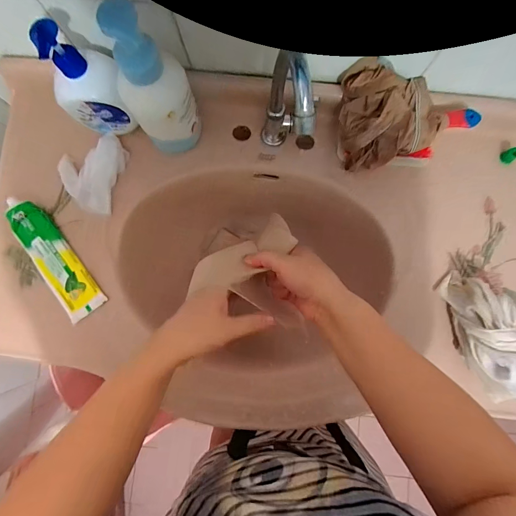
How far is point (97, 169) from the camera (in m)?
0.446
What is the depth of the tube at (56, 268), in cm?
45.1
